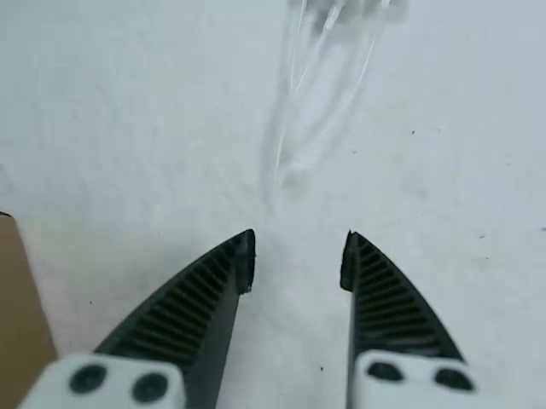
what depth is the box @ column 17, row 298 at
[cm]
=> around 17.1 centimeters
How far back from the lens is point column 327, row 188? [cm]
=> around 18.9 centimeters
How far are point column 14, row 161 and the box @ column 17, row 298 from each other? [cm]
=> around 8.0 centimeters
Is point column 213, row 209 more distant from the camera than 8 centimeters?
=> yes
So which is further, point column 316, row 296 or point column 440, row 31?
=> point column 440, row 31
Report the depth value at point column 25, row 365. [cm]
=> around 15.5 centimeters
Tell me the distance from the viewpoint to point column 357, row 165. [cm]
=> around 19.1 centimeters
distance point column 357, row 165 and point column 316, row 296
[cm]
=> around 6.7 centimeters
